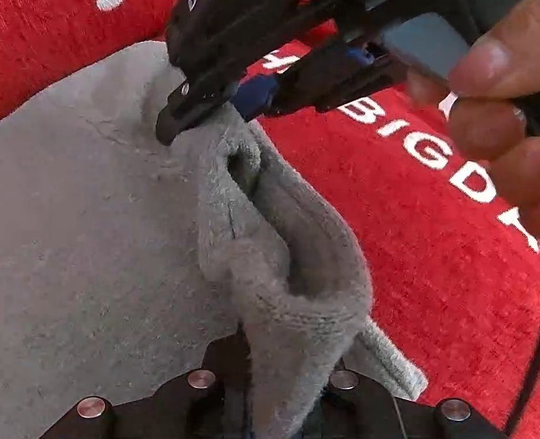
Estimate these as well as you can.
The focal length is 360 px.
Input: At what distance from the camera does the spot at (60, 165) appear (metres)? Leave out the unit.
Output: 0.164
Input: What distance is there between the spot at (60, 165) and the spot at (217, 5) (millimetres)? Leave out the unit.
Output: 124
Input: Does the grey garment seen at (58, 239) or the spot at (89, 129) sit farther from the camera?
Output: spot at (89, 129)
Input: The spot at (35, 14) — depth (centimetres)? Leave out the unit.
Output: 18.3
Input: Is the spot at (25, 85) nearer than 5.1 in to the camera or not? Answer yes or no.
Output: no
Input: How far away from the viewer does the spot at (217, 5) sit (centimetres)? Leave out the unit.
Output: 9.1
